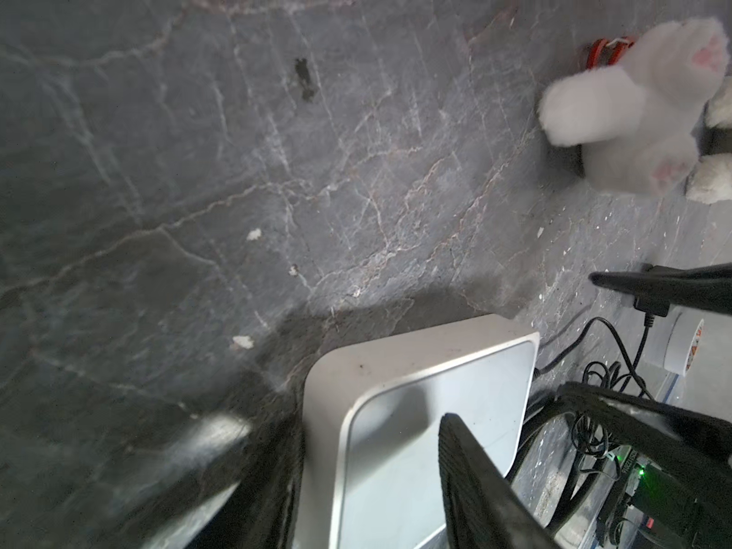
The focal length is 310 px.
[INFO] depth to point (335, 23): 7.6 cm.
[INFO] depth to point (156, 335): 7.1 cm.
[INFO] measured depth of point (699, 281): 11.1 cm.
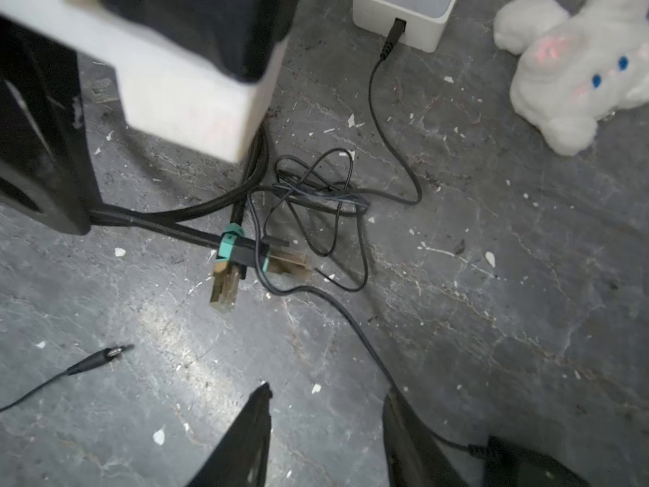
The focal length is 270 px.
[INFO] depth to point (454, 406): 15.5 cm.
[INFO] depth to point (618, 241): 16.6 cm.
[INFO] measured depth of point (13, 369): 17.8 cm.
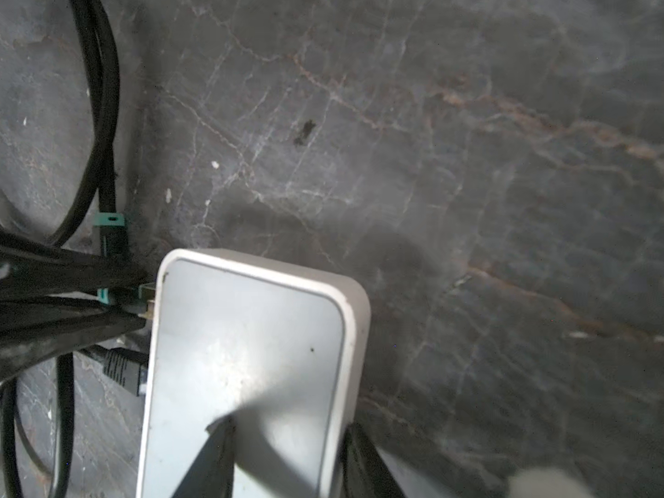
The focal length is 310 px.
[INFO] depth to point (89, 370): 14.1 cm.
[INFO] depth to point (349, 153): 10.2 cm.
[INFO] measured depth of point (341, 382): 8.0 cm.
